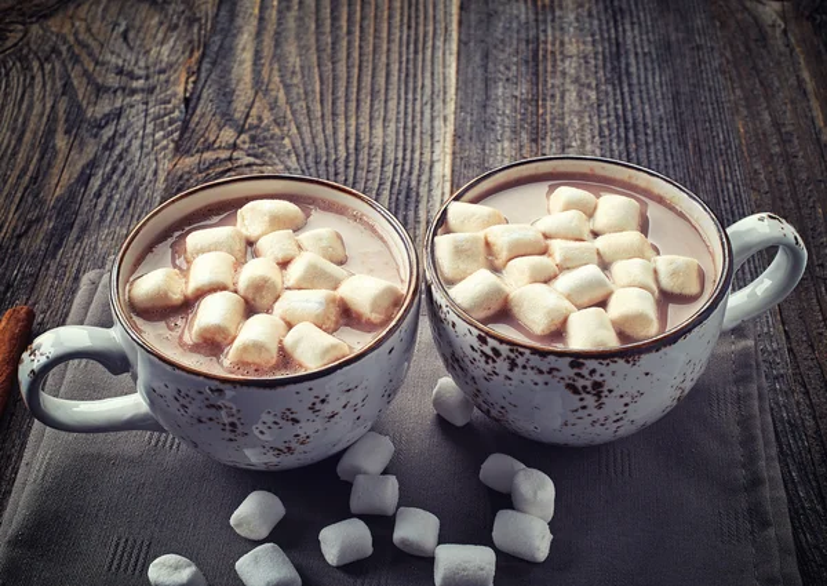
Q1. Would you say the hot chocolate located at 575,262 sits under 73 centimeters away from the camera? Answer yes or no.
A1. Yes

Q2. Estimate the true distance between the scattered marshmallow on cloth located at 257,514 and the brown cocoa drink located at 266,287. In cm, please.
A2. Approximately 7.8 centimeters

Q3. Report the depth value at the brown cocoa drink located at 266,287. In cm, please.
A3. Approximately 49.3 centimeters

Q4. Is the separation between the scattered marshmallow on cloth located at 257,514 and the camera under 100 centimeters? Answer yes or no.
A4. Yes

